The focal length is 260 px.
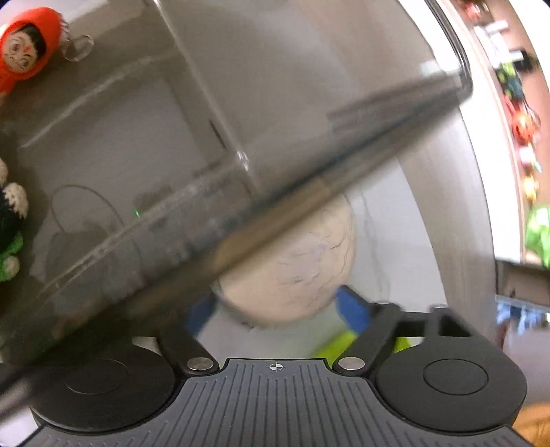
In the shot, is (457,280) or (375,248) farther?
(457,280)

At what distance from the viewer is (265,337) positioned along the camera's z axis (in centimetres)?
19.4

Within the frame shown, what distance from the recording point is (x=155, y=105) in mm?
155

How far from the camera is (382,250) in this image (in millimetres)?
234

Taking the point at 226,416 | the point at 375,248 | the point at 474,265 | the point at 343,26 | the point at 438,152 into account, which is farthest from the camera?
the point at 474,265

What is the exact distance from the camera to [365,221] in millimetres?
222

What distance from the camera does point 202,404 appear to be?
1.90 inches

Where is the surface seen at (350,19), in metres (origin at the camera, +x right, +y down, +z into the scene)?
(0.300, -0.819, 0.725)

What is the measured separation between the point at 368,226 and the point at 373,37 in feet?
3.265

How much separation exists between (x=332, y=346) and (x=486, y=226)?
65.02 inches

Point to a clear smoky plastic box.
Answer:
(240,137)

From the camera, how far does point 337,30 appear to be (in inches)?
27.71

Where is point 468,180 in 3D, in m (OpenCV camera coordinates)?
(1.048, -0.268, 1.088)

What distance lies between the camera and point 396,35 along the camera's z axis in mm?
824

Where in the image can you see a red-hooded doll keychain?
(28, 45)

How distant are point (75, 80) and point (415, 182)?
1039mm

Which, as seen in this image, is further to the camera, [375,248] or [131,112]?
[375,248]

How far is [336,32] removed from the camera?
704 millimetres

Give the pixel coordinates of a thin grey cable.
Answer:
(106, 201)

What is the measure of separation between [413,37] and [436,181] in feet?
2.442
